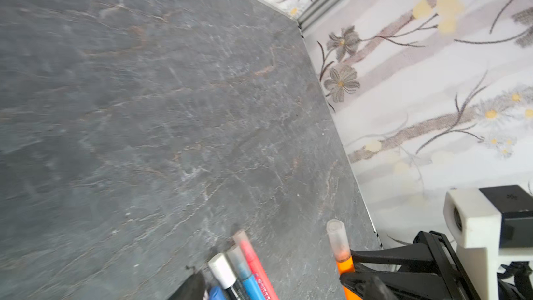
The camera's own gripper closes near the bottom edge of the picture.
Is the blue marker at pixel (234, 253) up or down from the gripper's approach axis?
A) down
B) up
A
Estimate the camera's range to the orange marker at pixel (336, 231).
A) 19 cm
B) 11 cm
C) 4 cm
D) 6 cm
A
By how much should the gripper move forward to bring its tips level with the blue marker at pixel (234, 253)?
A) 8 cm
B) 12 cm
B
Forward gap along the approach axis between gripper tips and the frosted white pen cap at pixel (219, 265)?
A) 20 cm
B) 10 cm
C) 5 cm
B
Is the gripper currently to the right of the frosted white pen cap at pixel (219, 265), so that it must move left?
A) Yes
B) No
A
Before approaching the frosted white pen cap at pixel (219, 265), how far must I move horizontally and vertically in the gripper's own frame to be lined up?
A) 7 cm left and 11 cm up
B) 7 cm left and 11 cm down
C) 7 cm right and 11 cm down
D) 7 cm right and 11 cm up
B
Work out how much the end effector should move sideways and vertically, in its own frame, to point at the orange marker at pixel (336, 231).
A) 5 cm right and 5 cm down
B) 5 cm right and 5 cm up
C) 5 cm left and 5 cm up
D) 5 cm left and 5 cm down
A
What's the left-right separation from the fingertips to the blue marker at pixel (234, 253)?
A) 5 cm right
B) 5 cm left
B
